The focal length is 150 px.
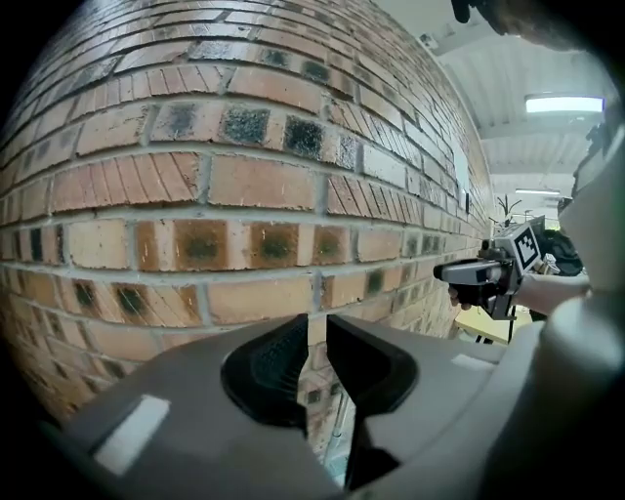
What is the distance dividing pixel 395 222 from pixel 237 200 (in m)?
0.24

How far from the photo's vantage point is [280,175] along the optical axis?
0.14 meters

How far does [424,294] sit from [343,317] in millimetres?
379

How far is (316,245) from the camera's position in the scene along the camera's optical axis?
17.1 cm

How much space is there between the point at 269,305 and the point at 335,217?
0.424 ft

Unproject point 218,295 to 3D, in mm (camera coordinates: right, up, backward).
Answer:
(-98, -49, -129)

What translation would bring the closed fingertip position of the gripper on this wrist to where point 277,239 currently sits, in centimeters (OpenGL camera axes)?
(-4.6, 6.1, -4.0)

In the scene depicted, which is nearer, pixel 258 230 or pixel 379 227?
pixel 258 230

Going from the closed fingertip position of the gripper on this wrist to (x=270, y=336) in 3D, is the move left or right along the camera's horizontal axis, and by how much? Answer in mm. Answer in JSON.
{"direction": "left", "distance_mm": 30}

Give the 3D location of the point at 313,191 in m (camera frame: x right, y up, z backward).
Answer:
(-0.001, 0.062, -0.160)

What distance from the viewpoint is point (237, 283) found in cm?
13.7

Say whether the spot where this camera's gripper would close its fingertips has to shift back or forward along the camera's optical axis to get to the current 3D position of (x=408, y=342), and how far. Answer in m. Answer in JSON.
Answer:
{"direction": "back", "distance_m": 0.056}

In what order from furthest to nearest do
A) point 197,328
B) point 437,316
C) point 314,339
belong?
point 437,316 → point 314,339 → point 197,328

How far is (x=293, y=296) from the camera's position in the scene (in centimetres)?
16.6

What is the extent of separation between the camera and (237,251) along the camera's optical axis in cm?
13.3

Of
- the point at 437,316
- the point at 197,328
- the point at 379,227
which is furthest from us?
the point at 437,316

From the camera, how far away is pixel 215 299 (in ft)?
0.42

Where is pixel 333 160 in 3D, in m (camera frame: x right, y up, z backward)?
(0.023, 0.106, -0.165)

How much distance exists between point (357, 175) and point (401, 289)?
23.9 centimetres

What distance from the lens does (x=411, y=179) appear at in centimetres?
24.3

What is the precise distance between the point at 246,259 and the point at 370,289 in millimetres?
189

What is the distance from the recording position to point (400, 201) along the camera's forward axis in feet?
0.76

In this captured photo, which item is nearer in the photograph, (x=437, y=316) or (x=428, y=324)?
(x=428, y=324)

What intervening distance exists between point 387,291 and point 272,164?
26.6cm

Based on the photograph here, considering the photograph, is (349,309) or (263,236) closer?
(263,236)

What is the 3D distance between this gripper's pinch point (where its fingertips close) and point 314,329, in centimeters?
9.9

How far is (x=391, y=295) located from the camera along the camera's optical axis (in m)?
0.26
